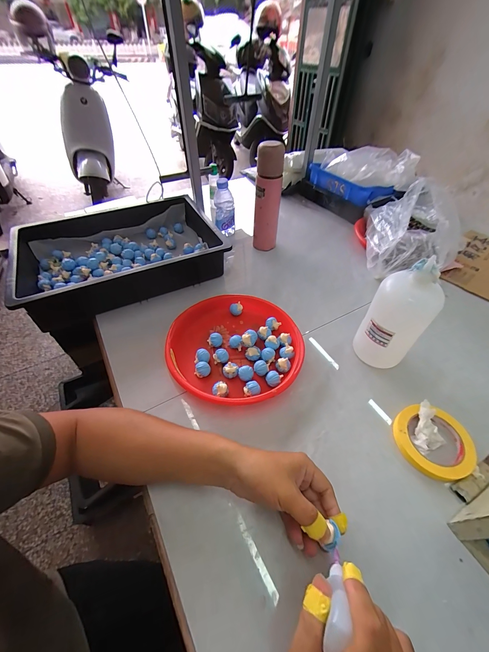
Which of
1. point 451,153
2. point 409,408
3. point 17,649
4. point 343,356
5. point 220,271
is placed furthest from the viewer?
point 451,153

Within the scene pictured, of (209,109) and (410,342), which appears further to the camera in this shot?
(209,109)

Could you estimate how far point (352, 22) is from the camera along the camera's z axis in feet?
5.255

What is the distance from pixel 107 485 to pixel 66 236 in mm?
765

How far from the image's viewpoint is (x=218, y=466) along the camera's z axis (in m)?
0.331

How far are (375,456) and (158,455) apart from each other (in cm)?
32.0

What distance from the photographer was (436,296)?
39.3cm

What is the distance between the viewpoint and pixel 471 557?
1.058 feet

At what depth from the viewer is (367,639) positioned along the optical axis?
0.204 meters

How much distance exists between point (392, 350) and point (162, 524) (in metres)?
0.440

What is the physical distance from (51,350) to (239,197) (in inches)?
47.27

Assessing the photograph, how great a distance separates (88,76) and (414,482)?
2.319m

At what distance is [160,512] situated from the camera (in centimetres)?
35.5

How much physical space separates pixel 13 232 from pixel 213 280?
485 millimetres

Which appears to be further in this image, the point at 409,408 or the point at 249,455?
the point at 409,408

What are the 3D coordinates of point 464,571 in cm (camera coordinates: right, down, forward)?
(26.2, 29.2, 31.6)

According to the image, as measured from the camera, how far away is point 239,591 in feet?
1.018

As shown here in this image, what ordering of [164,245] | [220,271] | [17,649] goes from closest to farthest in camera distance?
[17,649] < [220,271] < [164,245]

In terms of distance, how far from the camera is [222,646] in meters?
0.283

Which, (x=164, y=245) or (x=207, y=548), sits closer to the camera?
(x=207, y=548)

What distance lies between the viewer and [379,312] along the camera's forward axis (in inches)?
17.17

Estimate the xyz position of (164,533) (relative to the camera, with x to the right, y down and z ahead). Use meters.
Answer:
(-0.104, 0.269, 0.344)

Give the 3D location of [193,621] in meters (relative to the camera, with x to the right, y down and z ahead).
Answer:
(-0.057, 0.329, 0.296)
